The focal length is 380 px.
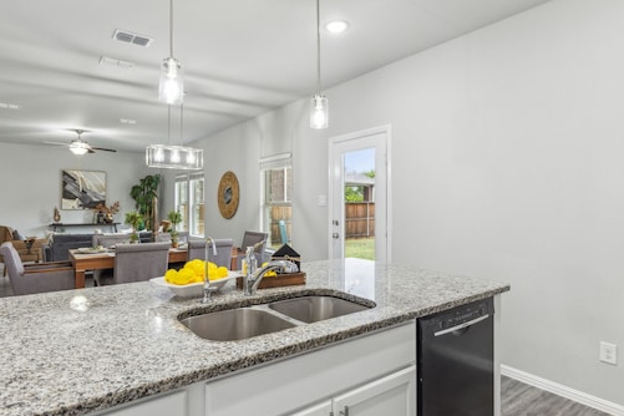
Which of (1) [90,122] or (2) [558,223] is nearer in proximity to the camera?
(2) [558,223]

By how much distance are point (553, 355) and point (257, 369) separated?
2.45 m

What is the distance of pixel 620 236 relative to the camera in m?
2.37

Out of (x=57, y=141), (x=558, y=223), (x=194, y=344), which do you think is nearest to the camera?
(x=194, y=344)

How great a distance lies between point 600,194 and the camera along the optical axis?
243 cm

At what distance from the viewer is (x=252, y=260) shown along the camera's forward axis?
169 cm

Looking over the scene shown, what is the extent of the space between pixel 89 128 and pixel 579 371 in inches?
284

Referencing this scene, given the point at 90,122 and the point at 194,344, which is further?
the point at 90,122

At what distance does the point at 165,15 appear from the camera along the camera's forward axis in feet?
8.70

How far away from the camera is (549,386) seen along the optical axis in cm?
267

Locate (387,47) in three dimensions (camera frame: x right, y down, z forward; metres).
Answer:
(0.65, -1.39, 3.32)

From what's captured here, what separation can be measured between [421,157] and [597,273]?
151cm

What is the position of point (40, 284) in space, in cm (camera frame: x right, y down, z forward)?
(-254, 72, 337)

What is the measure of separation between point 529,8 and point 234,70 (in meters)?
2.52

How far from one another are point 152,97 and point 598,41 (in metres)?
4.34

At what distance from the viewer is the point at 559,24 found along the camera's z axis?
103 inches

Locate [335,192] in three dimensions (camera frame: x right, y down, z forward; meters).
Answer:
(0.25, -0.18, 4.26)

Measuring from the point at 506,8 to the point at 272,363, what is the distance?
286 centimetres

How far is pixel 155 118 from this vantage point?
5710 millimetres

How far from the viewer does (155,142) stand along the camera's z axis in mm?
7664

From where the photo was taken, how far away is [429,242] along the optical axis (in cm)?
339

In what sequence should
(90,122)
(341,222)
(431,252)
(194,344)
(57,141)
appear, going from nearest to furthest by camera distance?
(194,344) < (431,252) < (341,222) < (90,122) < (57,141)

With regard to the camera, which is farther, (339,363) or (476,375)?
(476,375)
